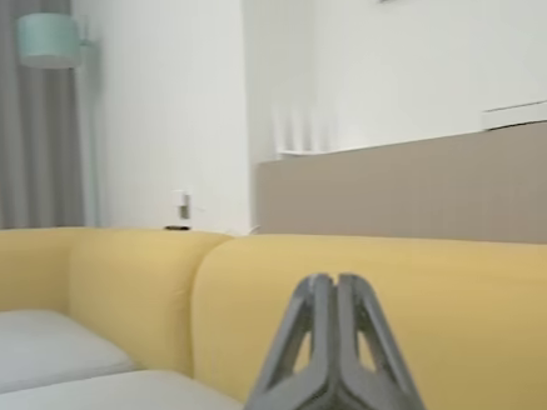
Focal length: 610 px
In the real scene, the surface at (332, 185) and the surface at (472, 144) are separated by 47.3 centimeters, point to point.
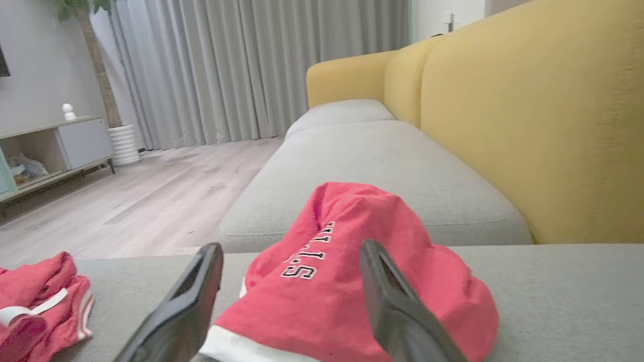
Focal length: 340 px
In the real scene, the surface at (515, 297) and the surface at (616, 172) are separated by 30.5 centimeters, point to point.
